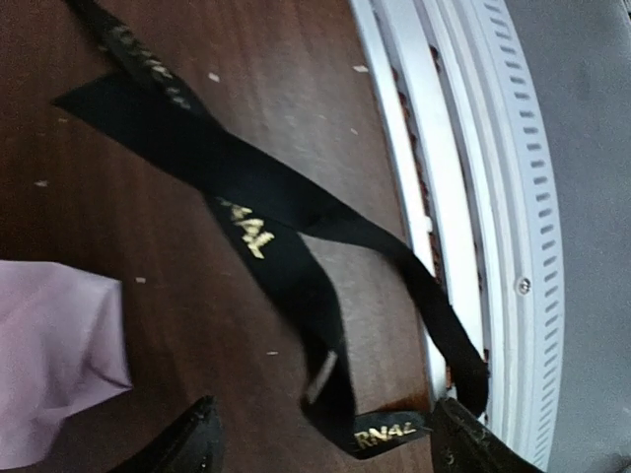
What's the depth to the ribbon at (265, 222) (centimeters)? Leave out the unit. 13.3
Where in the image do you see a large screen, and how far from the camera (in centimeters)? Not in view.
